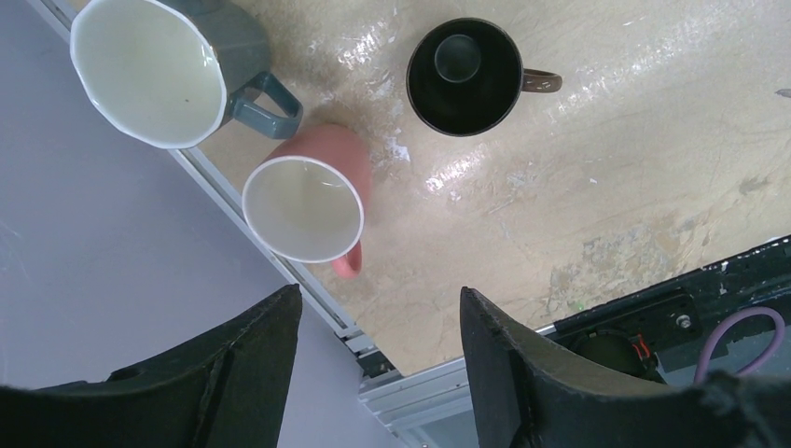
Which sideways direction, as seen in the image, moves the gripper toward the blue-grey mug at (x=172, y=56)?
left

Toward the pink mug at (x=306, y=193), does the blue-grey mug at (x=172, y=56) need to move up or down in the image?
down

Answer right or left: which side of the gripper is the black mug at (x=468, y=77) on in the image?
right

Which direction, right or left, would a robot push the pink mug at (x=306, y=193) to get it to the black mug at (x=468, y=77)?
right

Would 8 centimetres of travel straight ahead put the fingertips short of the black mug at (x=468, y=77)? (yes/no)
yes

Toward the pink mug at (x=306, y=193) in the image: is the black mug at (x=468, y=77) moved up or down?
down

